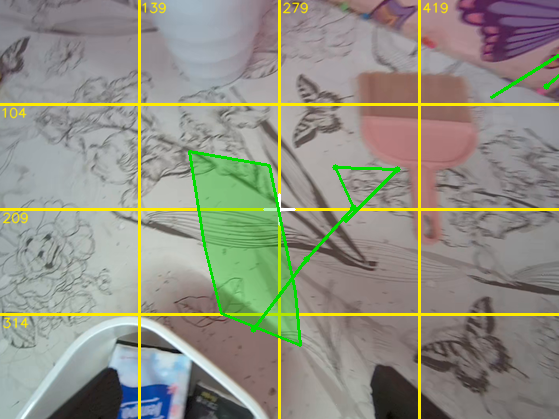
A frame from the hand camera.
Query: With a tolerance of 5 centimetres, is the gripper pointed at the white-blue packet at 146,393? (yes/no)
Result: No
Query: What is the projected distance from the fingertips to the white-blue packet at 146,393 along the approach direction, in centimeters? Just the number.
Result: 5.0
